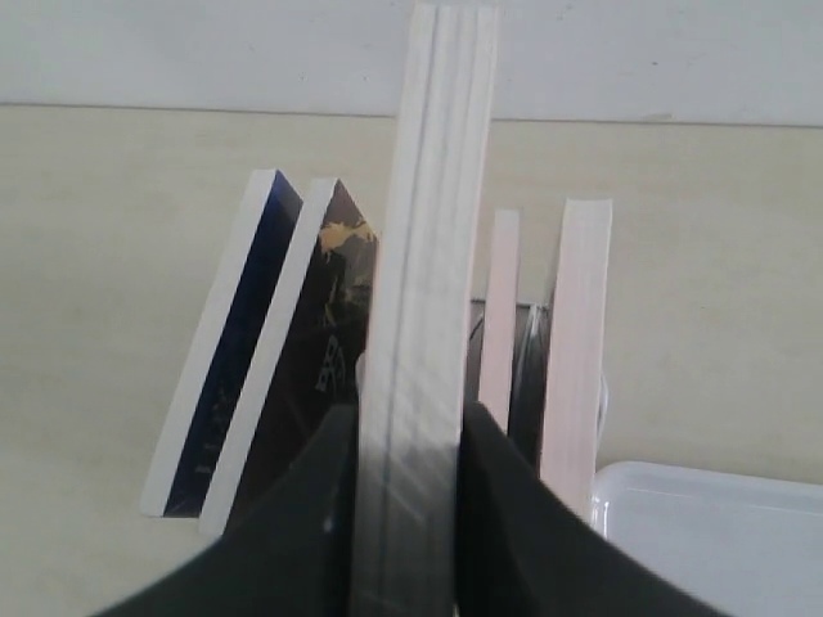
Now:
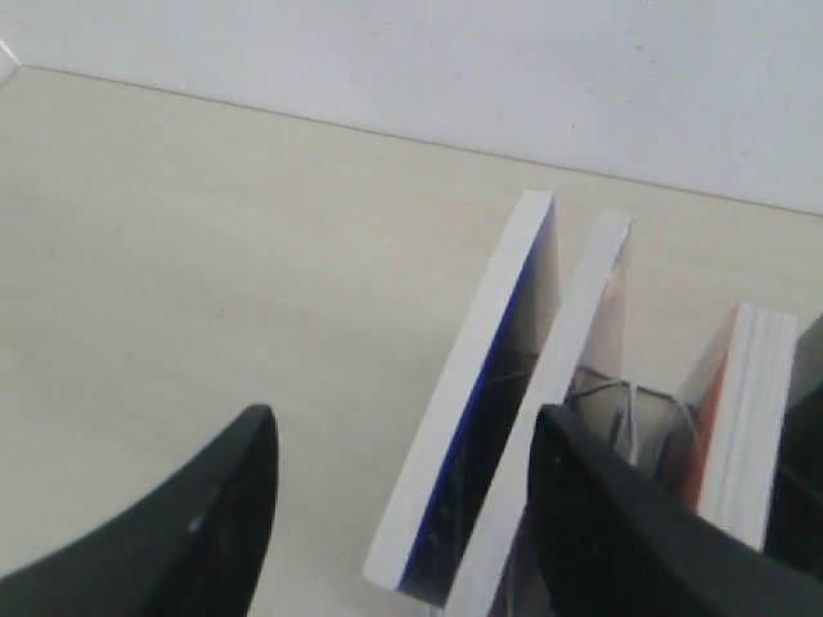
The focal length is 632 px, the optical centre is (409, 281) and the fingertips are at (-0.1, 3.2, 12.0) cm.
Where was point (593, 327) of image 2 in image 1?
[310, 271]
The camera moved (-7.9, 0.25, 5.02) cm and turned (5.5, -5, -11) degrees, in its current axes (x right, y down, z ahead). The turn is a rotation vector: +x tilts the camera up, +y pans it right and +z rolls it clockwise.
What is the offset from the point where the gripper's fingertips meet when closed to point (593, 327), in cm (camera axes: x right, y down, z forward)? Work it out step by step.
Match in image 1: (310, 271)
Lens distortion: small
Corrected for the turn = (310, 271) rotated by (-5.5, 5, 11) degrees = (363, 318)
Parallax in x = 363 - 593 = -230 px
Pixels from centre = 363 - 409 = -46 px
Depth = (focal length * move right - pixels from centre * move ahead) / parallax = (632 * (-7.9) - (-46) * 5.02) / (-230) = (-4992.8 - (-230.92)) / (-230) = -4761.88 / (-230) = 20.7 cm
Right of the camera = (x - centre x) * depth / focal length = (593 - 409) * 20.7 / 632 = 6.0 cm
Down from the camera = (y - centre y) * depth / focal length = (327 - 281) * 20.7 / 632 = 1.5 cm
Offset = (right, down, depth) - fingertips = (6.0, 1.5, 20.7) - (-0.1, 3.2, 12.0) = (6.1, -1.7, 8.7) cm
Is that point where the fingertips would close? no
